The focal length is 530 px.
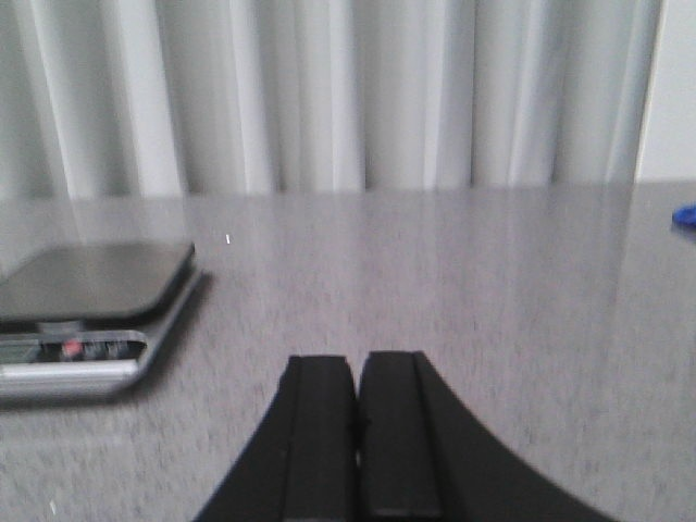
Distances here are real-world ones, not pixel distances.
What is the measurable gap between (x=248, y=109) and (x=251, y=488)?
74.3 centimetres

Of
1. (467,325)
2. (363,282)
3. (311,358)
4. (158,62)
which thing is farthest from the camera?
(158,62)

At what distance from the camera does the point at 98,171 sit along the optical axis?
807 millimetres

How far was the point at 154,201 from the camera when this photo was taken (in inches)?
30.65

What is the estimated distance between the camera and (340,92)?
0.753 meters

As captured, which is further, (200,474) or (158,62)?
(158,62)

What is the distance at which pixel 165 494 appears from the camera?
26.3cm

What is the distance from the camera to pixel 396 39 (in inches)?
29.15

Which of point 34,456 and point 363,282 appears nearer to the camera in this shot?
point 34,456

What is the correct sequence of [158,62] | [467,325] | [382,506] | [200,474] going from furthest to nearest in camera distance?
[158,62]
[467,325]
[200,474]
[382,506]

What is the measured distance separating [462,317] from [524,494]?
0.361 meters

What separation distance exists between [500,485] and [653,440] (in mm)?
271

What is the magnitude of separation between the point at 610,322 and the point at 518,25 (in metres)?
0.483

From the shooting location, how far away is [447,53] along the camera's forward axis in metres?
0.727

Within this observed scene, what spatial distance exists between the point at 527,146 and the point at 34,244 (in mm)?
664

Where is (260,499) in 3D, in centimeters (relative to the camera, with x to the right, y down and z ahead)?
(-1.1, 3.2, 6.9)

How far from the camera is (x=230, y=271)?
0.523m

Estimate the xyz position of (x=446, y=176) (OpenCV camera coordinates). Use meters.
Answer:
(0.153, -0.107, 0.803)

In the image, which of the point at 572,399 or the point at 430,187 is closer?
the point at 572,399

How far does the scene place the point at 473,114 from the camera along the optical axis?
78.8 centimetres

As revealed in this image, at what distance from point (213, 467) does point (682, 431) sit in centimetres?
25.2

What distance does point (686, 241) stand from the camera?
1.845 ft

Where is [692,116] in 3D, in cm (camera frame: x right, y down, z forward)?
(49.2, -18.6, 76.5)
